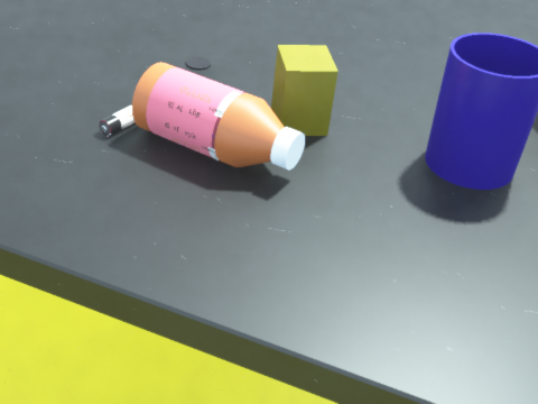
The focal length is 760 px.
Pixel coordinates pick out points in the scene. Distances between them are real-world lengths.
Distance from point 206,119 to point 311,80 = 100mm
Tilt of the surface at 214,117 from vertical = 39 deg
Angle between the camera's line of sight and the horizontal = 36 deg
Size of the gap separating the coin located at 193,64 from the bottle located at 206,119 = 88mm
